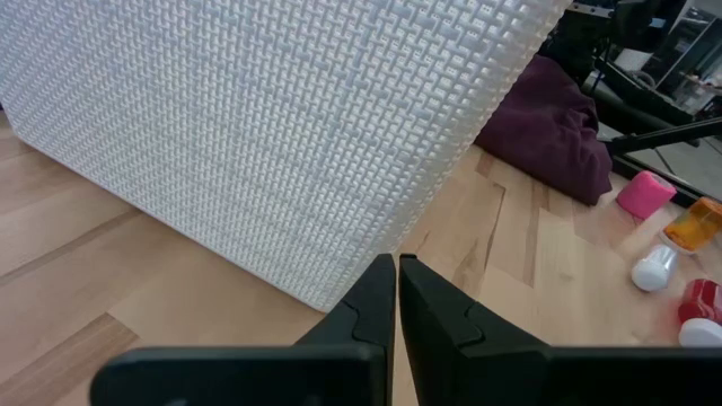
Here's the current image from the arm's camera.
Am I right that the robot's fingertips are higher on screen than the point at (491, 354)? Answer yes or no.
Yes.
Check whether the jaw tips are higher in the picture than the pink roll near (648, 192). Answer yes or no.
No.
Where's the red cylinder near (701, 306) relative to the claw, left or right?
Right.
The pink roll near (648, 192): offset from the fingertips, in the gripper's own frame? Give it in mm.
Right: 309 mm, down: 68 mm, forward: 294 mm.
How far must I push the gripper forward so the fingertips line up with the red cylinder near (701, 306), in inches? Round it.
6 in.
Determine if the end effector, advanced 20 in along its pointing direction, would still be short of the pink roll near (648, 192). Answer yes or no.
No.
